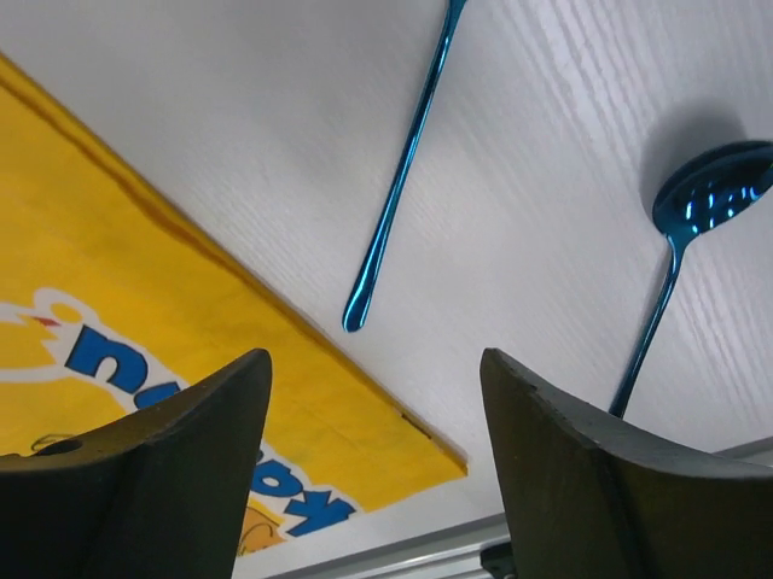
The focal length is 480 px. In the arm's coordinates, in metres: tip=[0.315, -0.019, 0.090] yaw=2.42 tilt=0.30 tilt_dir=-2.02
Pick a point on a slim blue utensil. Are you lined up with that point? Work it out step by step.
Slim blue utensil: pixel (399, 169)
Going straight down, the gripper lands at: (391, 240)
Offset right in the image ≈ 0.004 m
Offset up in the image ≈ 0.034 m
Image right, in the arm's axes = (cos(yaw), sin(yaw)) = (cos(2.42), sin(2.42)) = (-0.751, 0.661)
Image up, in the arm's axes = (-sin(yaw), cos(yaw)) = (-0.661, -0.751)
Move = offset right × image right + offset up × image up = 0.004 × (-0.751, 0.661) + 0.034 × (-0.661, -0.751) = (-0.025, -0.023) m
Goal = tip + move = (0.315, -0.019) + (-0.025, -0.023) = (0.290, -0.042) m
Length of the move = √((-0.025)² + (-0.023)²) = 0.034 m
Lined up (within 0.02 m)? 0.034 ≥ 0.02, so no
